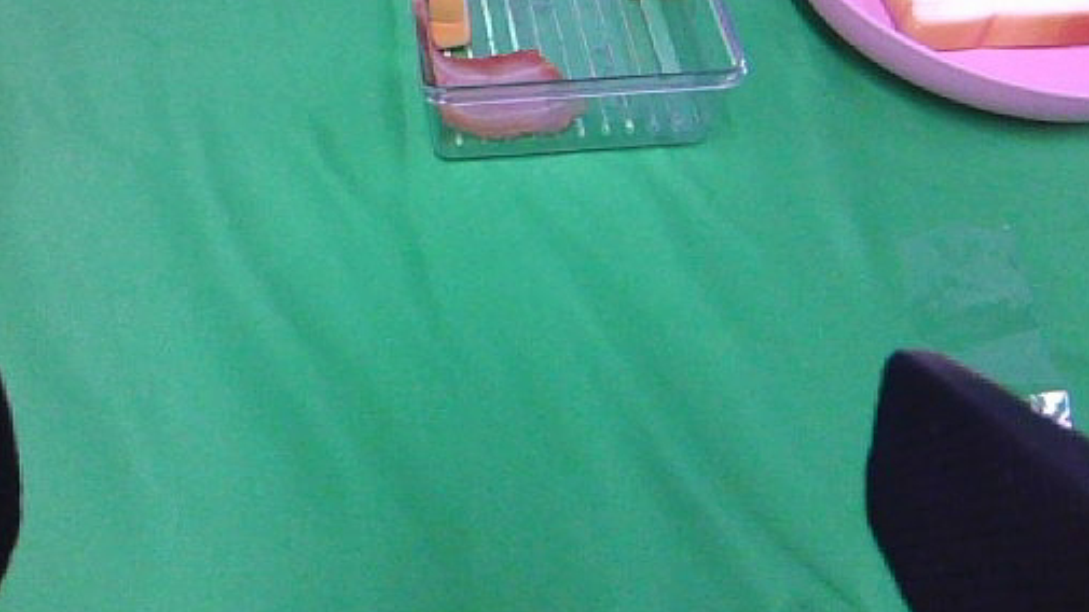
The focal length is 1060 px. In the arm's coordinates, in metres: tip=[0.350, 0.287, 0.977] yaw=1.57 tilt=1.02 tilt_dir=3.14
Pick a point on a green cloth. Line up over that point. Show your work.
Green cloth: at (400, 432)
Where the gripper would land: below the picture
Offset right in the picture ≈ -0.008 m
Offset up in the picture ≈ 0.106 m
Picture right, in the arm's axes = (cos(yaw), sin(yaw)) = (cos(1.57), sin(1.57)) = (0.001, 1.000)
Picture up, in the arm's axes = (-sin(yaw), cos(yaw)) = (-1.000, 0.001)
Move = offset right × picture right + offset up × picture up = -0.008 × (0.001, 1.000) + 0.106 × (-1.000, 0.001) = (-0.106, -0.008) m
Goal = tip + move = (0.350, 0.287) + (-0.106, -0.008) = (0.244, 0.279) m
Distance to move = √((-0.106)² + (-0.008)²) = 0.106 m
Lined up before moving (within 0.02 m)? 0.106 ≥ 0.02, so no
